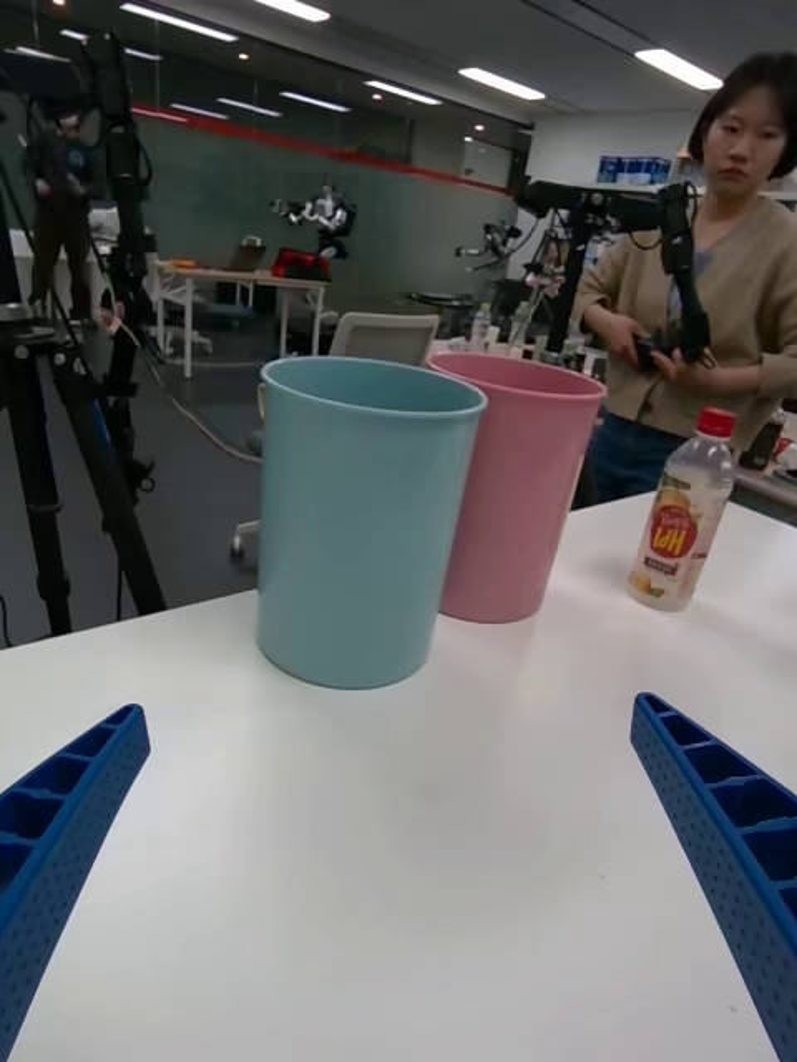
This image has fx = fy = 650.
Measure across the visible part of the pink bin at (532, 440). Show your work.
Real size ~ 23.3 cm
Edge pixels: (516, 360), (516, 619)
Apparent size = 619 - 360 = 259 px
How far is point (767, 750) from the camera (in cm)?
47.0
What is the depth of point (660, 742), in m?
0.138
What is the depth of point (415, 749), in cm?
41.7
